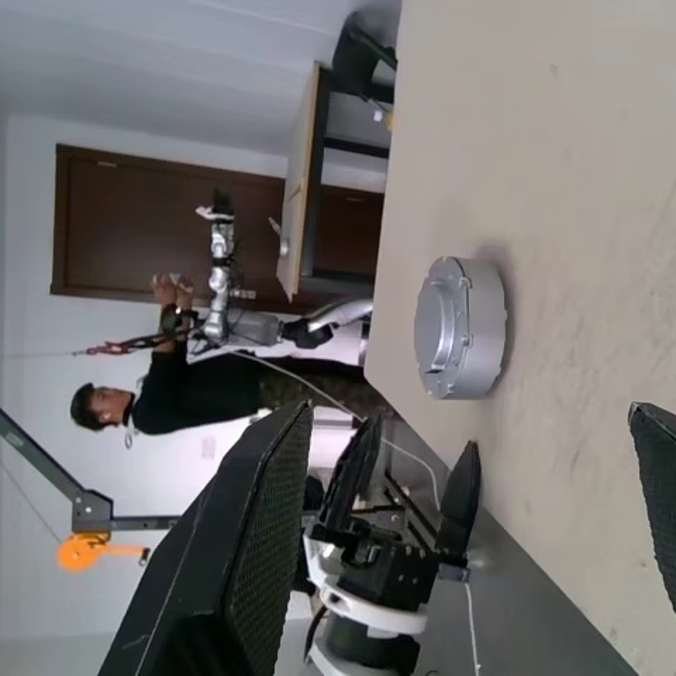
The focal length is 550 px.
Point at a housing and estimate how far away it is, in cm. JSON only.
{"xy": [459, 327], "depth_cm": 33.2}
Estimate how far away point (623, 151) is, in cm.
23.9
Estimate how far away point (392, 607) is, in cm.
29.5
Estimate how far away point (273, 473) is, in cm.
8.0
